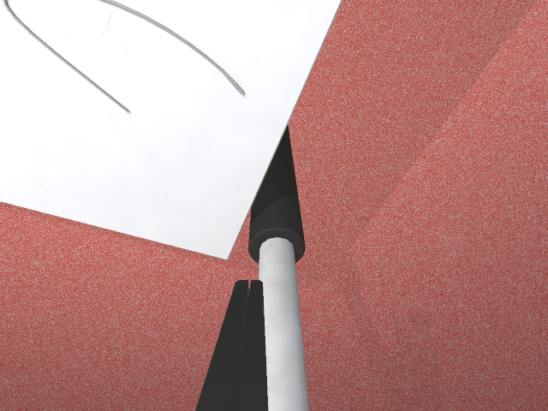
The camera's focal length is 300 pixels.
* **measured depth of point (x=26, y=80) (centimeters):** 34
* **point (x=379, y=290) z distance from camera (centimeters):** 201
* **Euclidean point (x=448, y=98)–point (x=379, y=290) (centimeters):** 125
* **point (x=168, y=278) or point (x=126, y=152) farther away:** point (x=168, y=278)
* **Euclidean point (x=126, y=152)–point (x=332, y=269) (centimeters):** 165
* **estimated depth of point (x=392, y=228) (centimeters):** 169
